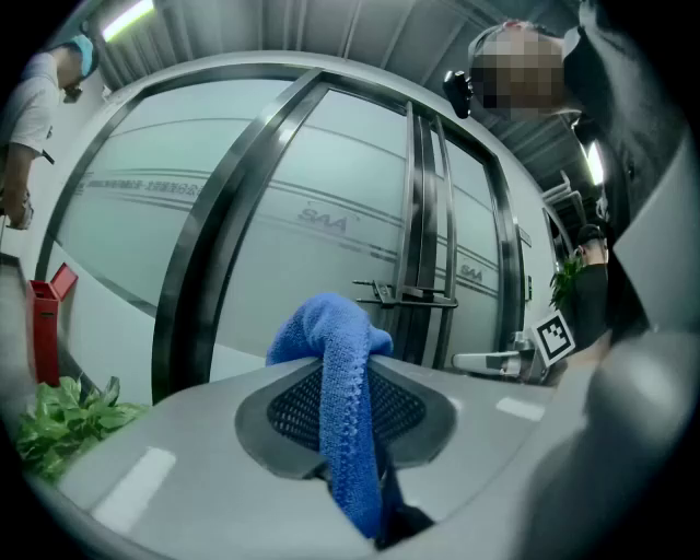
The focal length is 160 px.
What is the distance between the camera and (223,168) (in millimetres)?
430

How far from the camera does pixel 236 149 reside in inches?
17.64

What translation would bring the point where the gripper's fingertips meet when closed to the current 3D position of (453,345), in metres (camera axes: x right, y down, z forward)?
(0.471, 0.250, 0.534)

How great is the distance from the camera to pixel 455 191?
2.463ft

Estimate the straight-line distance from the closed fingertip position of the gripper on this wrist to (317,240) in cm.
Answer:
49.0

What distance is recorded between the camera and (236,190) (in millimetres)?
488

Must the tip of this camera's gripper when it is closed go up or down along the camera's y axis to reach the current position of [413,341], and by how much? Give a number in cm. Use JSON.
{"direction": "down", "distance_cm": 18.8}

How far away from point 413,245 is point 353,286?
0.291 m

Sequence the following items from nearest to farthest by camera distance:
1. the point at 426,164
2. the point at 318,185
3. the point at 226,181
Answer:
the point at 226,181 < the point at 318,185 < the point at 426,164

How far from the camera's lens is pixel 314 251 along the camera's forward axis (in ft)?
1.782

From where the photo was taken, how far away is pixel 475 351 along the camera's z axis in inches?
26.93

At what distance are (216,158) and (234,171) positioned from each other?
0.190m

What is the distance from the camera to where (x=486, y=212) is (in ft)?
2.653

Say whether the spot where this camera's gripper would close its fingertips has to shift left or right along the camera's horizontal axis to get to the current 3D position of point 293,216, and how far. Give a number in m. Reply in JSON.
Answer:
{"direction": "left", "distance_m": 0.196}

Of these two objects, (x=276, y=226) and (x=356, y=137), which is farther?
(x=356, y=137)

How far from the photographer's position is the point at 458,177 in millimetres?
782

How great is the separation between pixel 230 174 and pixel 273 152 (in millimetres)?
218

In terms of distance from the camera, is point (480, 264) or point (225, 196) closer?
point (225, 196)

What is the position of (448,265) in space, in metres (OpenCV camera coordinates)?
(0.428, -0.056, 0.633)

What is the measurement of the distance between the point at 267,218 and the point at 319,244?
0.678 feet

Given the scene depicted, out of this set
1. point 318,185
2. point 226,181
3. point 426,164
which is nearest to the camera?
point 226,181

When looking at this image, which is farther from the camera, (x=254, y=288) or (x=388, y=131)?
(x=388, y=131)

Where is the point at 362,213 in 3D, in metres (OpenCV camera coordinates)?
(0.056, -0.245, 0.598)

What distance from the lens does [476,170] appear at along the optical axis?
2.813 feet

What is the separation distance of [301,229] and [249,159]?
0.358 metres

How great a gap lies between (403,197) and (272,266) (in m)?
0.587

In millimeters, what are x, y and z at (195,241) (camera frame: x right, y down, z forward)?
(-459, -112, 386)
